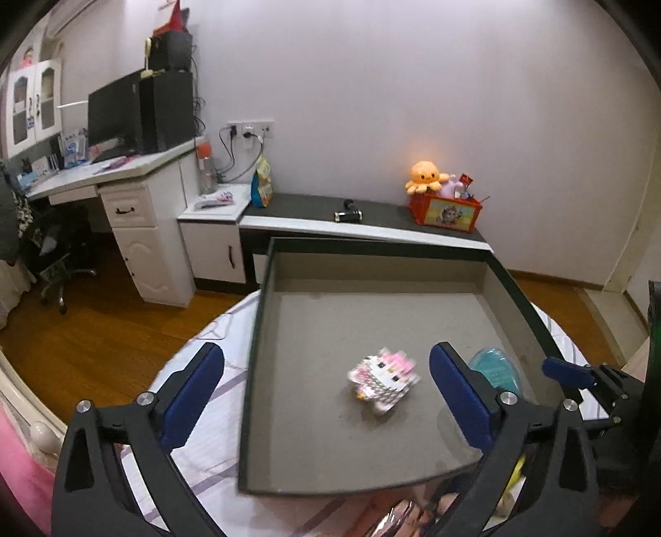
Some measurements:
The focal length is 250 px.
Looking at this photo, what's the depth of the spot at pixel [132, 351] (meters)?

0.878 m

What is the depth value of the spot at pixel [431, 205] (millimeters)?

1063 mm

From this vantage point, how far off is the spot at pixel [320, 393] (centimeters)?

18.9 cm

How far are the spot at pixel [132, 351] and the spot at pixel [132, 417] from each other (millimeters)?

1209 mm

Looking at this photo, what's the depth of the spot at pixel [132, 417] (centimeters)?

5.0 cm

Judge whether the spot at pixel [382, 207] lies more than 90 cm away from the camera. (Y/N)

Y

